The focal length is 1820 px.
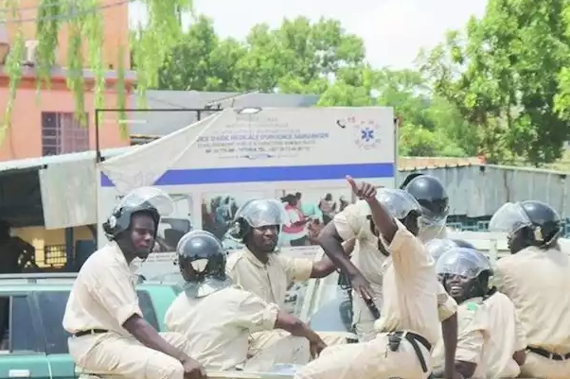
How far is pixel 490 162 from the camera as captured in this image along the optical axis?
42999mm

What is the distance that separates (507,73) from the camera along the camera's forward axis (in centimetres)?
4021

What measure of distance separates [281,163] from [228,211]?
2.62ft

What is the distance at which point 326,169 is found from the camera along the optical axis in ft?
61.9

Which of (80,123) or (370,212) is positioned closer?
(370,212)

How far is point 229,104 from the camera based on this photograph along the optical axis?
22817 mm

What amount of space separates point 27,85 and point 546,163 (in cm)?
1290

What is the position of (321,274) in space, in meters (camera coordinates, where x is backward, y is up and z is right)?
(-10.09, -0.47, 0.20)

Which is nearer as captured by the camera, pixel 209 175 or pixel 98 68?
pixel 209 175

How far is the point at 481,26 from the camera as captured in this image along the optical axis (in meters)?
40.1

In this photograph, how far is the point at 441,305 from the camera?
864 cm

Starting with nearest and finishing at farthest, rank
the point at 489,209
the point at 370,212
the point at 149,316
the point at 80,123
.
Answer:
the point at 370,212 < the point at 149,316 < the point at 489,209 < the point at 80,123

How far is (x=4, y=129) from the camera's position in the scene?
127 ft

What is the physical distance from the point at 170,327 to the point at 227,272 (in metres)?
0.53

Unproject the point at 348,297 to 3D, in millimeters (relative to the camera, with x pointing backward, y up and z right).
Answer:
(-10389, -617, 365)

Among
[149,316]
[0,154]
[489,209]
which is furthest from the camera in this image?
[0,154]

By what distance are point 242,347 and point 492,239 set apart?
197 centimetres

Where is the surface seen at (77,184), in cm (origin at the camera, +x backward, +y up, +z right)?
(-2131, 6, -243)

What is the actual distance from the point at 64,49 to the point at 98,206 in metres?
25.9

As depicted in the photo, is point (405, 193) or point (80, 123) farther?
point (80, 123)

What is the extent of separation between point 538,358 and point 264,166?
385 inches

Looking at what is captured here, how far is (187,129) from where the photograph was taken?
1912 centimetres

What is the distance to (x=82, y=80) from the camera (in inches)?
1502
